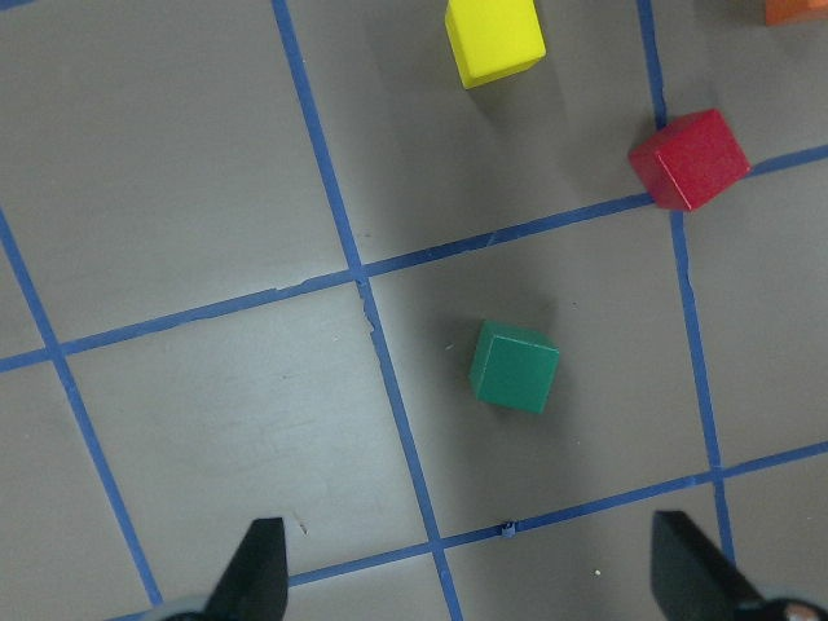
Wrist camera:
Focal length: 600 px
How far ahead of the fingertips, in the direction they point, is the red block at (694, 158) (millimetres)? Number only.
247
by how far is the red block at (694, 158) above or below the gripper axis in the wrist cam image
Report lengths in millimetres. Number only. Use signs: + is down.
-131
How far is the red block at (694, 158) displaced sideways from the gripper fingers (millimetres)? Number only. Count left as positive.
-165
